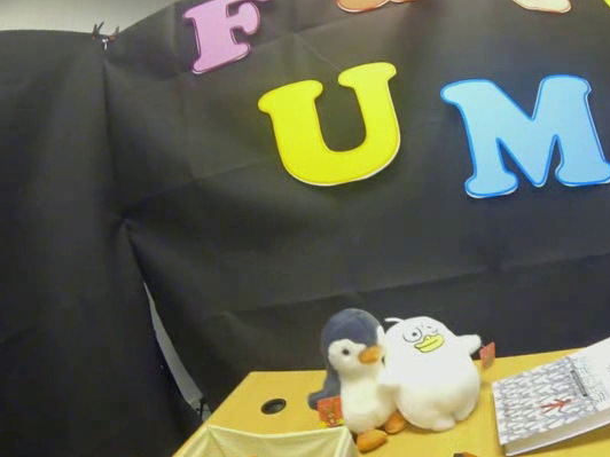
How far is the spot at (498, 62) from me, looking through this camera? 61.0 cm.
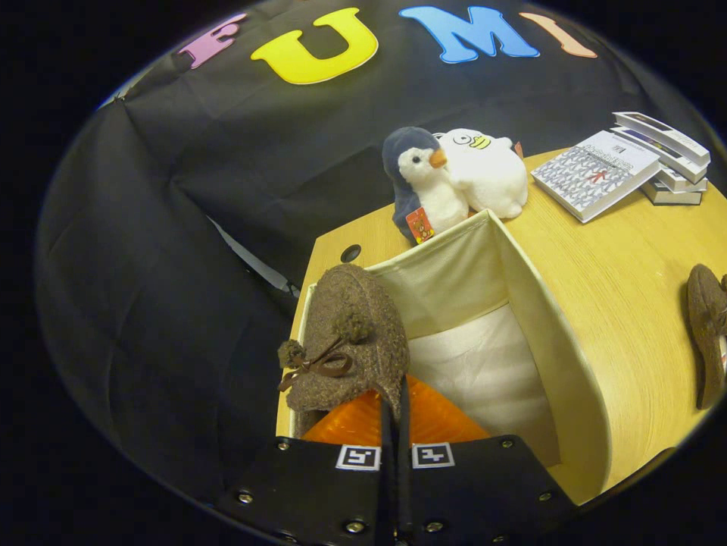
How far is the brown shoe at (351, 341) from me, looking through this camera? 13.8 cm.
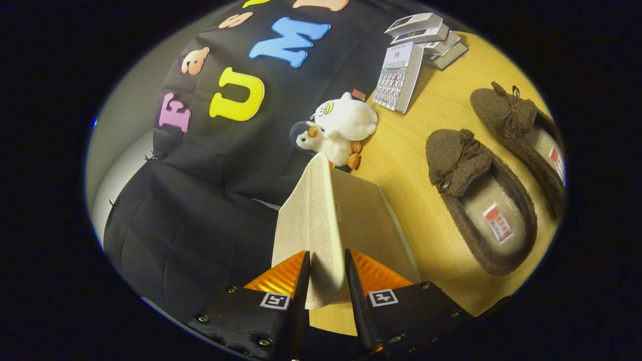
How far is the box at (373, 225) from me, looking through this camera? 23.3 cm.
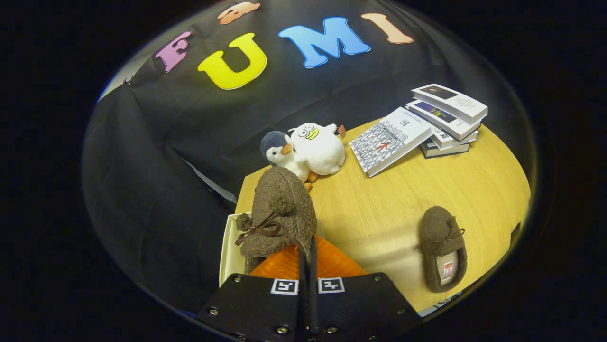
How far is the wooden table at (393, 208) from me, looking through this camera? 32.3 cm.
